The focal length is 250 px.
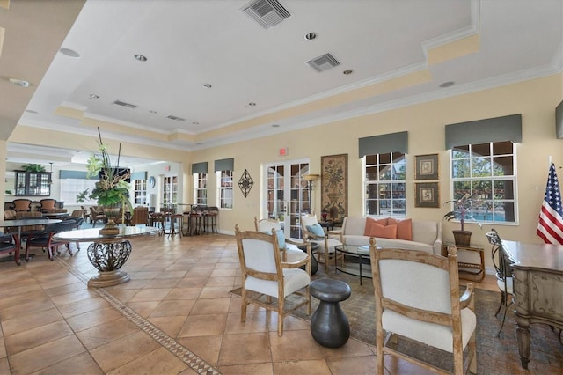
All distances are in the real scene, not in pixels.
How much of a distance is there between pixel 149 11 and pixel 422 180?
5085 millimetres

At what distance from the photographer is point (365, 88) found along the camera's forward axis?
4.91 m

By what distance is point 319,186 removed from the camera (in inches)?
242

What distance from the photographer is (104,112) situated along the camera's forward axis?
6637mm

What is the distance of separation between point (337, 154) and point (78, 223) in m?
6.48

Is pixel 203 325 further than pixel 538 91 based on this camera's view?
No

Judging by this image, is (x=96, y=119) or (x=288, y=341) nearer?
(x=288, y=341)

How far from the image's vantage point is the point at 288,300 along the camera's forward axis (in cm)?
314

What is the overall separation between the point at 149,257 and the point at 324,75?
202 inches

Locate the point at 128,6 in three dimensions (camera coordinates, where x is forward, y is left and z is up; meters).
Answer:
(2.48, 1.52, 1.80)

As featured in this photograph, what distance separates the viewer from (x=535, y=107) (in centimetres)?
388

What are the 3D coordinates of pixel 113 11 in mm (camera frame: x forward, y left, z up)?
(2527, 1712, 1792)

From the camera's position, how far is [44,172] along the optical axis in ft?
41.2

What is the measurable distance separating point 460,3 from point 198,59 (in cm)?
365

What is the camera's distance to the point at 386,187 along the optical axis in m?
5.30

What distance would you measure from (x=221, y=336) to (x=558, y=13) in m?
4.70

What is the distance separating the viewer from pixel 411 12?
303 centimetres

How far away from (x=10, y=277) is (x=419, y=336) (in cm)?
576

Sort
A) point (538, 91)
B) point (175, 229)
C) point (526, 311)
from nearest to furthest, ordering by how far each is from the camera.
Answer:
point (526, 311) < point (538, 91) < point (175, 229)

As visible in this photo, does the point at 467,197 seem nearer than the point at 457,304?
No

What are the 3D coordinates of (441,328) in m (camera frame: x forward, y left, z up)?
(1.54, -0.99, -0.88)

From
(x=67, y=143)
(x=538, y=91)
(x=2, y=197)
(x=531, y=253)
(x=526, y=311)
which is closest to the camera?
(x=526, y=311)

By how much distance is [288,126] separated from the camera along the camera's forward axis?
677 centimetres
